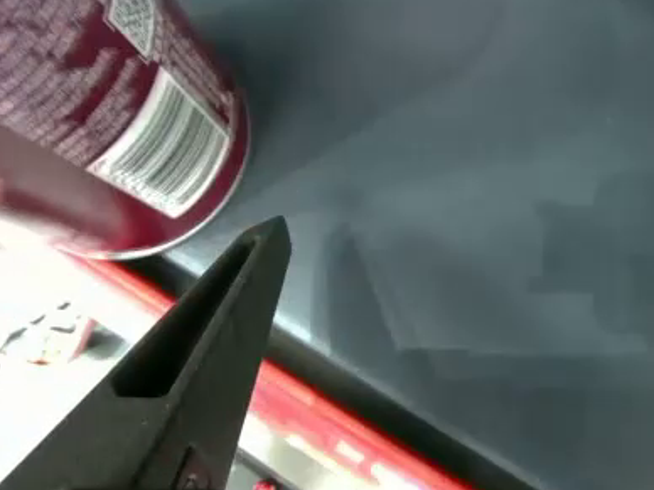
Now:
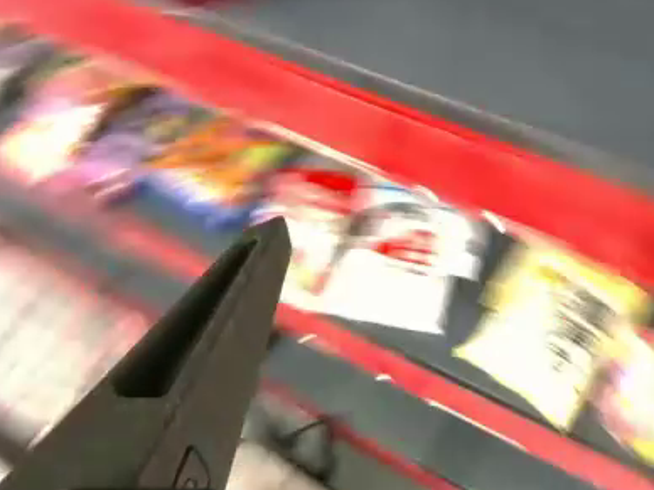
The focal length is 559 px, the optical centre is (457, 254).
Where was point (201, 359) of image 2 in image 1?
on the gripper
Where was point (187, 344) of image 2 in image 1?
on the gripper
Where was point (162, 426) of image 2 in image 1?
on the gripper
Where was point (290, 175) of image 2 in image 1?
hidden
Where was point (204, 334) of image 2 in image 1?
on the gripper
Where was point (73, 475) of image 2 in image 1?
on the gripper
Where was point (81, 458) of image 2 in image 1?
on the gripper
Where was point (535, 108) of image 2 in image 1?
out of view
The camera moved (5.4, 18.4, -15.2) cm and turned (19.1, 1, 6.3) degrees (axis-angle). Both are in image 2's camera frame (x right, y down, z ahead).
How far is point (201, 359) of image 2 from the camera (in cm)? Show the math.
Same point in image 1: it moves with the camera, so can't triangulate
Depth by eye ≈ 8.7 cm
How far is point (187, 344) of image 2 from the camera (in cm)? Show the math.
Same point in image 1: it moves with the camera, so can't triangulate
Depth by eye ≈ 9.1 cm
